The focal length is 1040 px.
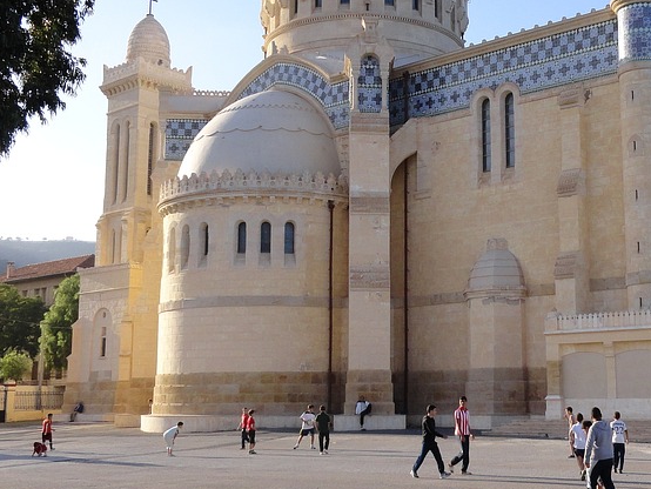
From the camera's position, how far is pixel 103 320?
46444 millimetres

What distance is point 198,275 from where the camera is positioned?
37.4 metres

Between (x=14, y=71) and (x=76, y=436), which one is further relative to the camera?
(x=76, y=436)

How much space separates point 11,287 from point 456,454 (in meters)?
63.5

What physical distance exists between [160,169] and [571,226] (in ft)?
64.2

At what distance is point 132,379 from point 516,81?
19.8 metres

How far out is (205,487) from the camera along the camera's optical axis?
17.1 metres

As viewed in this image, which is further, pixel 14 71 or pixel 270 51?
pixel 270 51

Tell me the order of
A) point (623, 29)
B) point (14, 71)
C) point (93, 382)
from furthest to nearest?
point (93, 382), point (623, 29), point (14, 71)

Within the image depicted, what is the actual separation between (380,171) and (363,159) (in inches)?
28.0

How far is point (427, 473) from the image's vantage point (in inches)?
765

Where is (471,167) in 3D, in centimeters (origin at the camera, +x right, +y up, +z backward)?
(522, 275, -3674)

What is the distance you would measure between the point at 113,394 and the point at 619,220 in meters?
23.7

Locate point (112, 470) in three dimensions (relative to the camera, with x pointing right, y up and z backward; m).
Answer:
(-4.22, -4.52, -21.52)

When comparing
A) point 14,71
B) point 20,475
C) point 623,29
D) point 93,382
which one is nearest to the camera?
point 14,71

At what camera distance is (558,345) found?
1214 inches

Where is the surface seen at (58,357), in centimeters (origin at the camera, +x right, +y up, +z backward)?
(-1601, -682, -6513)

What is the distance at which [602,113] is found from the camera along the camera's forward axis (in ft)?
109

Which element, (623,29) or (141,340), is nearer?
(623,29)

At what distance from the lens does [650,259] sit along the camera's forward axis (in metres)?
31.1

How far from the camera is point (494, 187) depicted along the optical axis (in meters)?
36.0

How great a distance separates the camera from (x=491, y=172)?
36.1 metres

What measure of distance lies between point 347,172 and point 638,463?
774 inches
